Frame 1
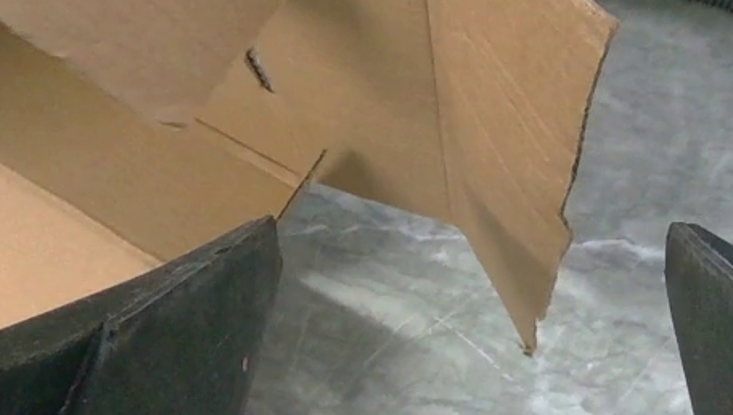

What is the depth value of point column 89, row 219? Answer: roughly 306 mm
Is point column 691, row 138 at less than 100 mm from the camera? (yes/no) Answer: no
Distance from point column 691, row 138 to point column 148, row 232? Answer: roughly 233 mm
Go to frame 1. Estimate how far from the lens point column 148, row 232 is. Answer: roughly 298 mm
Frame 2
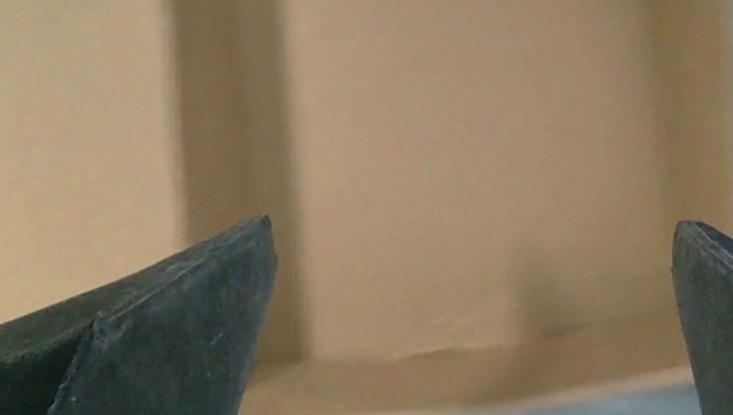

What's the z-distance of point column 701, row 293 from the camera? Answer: roughly 120 mm
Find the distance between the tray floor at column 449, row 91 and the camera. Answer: roughly 293 mm
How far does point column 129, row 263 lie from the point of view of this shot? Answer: roughly 242 mm
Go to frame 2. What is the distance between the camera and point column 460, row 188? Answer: roughly 294 mm
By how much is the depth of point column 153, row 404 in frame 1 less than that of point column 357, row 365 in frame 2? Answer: 195 mm
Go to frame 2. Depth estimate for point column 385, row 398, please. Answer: roughly 259 mm
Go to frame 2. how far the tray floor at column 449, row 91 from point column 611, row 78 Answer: roughly 71 mm
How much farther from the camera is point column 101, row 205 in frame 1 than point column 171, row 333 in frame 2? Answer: 196 mm
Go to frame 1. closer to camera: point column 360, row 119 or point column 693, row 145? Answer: point column 360, row 119
